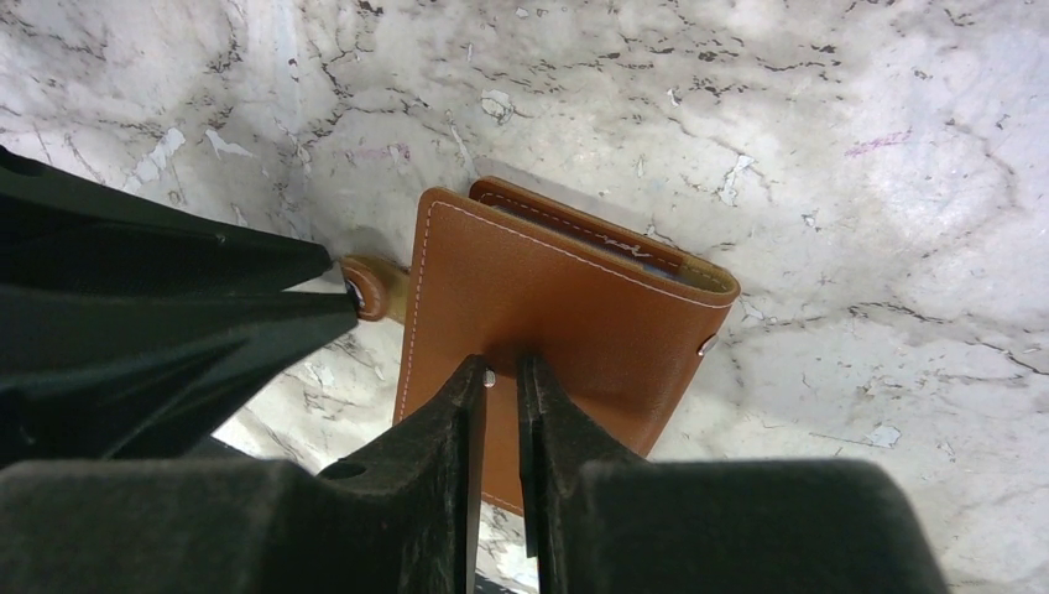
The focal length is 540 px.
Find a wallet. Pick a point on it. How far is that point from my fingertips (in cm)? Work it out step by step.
Where the fingertips would meet: pixel (503, 366), depth ≈ 14.9 cm
Wallet: pixel (537, 281), depth ≈ 13.5 cm
Forward = object depth - fingertip depth = 13.5 - 14.9 = -1.4 cm
Right of the fingertips ≈ 0.9 cm
Down from the fingertips ≈ -2.3 cm
Total distance = √(forward² + right² + down²) = √((-1.4)² + 0.9² + (-2.3)²) = 2.8 cm
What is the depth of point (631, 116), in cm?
12.1
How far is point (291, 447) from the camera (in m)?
0.258
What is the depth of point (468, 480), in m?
0.097
